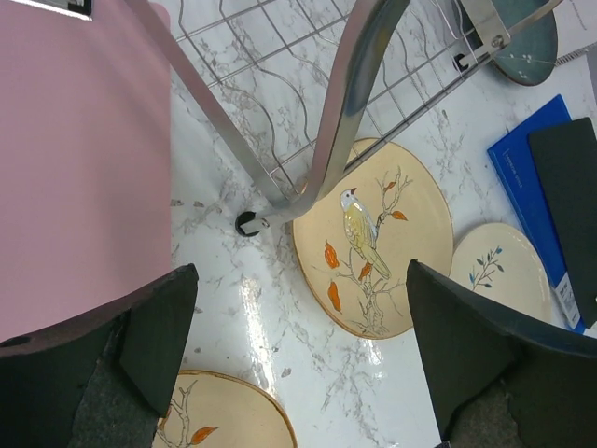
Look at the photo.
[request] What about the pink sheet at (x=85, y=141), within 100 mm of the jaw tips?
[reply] no
